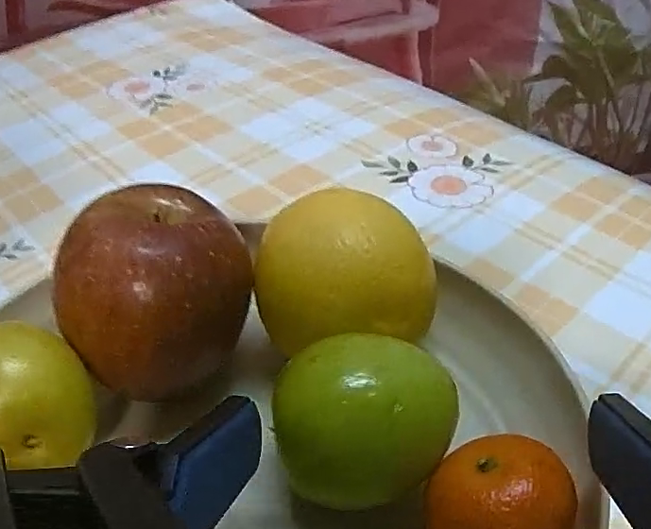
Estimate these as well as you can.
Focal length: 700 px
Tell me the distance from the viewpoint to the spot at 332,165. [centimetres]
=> 34.5 cm.
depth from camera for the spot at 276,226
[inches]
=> 8.4 in.
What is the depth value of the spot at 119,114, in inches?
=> 15.6 in.
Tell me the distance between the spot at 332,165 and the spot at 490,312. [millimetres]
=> 149 mm.
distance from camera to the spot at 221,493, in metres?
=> 0.122 m.
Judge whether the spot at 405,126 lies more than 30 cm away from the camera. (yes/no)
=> Yes.
